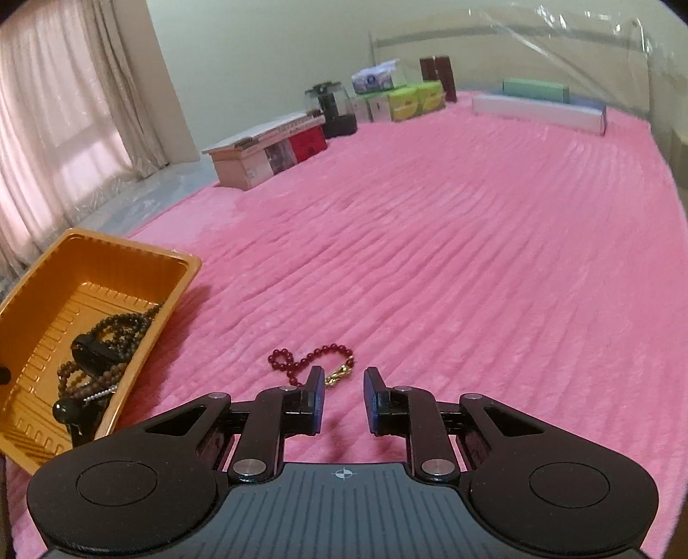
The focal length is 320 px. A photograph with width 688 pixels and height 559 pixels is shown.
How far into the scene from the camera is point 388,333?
0.242 meters

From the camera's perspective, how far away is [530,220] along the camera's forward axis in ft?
1.012

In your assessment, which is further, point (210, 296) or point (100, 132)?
point (100, 132)

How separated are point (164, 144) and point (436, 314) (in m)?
1.936

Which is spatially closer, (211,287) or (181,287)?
(181,287)

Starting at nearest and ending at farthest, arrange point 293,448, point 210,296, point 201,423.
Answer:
point 201,423
point 293,448
point 210,296

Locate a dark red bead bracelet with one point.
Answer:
[310,359]

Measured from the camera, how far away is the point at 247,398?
0.223 m

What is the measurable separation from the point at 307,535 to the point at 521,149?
2.043ft

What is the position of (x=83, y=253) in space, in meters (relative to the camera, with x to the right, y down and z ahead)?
(-0.329, -0.056, 0.306)

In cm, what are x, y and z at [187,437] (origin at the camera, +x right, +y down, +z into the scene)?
(-3.6, 3.2, 6.3)

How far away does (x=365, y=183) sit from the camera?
0.470 meters

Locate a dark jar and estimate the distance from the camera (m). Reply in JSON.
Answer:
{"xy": [333, 108], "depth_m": 0.742}

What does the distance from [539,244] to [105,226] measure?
118.3cm

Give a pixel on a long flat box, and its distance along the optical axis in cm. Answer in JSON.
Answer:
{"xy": [538, 110], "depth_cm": 58.2}

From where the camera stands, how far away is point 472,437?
74 mm

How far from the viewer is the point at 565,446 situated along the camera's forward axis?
0.054 m

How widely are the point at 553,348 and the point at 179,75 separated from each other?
1.542 m

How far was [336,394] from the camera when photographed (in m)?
0.212

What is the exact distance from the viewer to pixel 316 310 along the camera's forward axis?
28.1 cm
